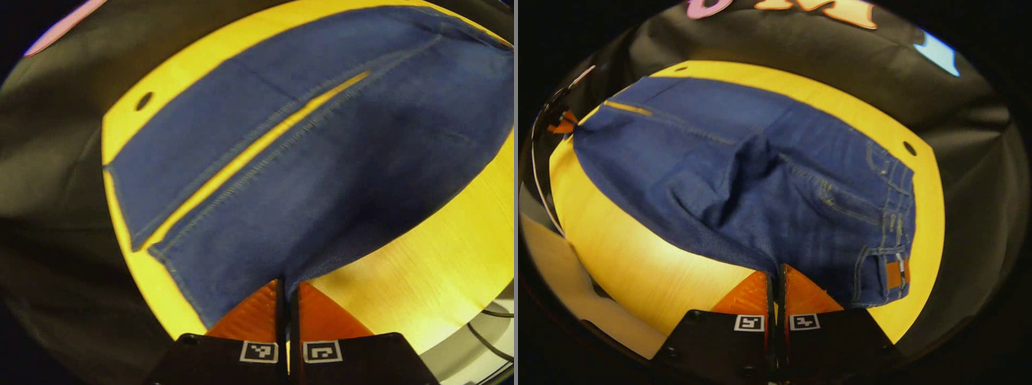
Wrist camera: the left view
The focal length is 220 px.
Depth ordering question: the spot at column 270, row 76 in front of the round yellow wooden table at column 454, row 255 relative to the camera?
No.
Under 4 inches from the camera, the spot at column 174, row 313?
No.
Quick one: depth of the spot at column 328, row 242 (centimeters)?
17.1 centimeters.
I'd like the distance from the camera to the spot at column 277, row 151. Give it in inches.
8.3 inches.
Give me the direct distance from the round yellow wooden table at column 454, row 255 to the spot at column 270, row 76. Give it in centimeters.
32.0 centimeters.
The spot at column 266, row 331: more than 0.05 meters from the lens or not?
Yes.
